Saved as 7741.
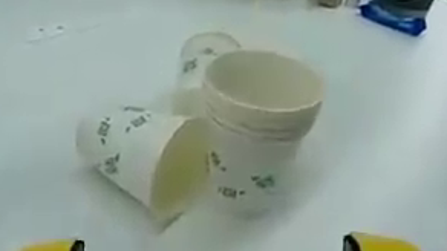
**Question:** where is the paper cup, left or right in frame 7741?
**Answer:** left

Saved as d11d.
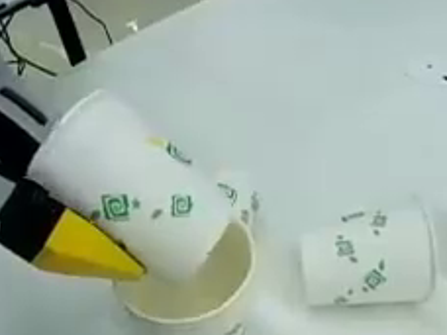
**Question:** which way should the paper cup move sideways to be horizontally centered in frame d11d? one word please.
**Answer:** right

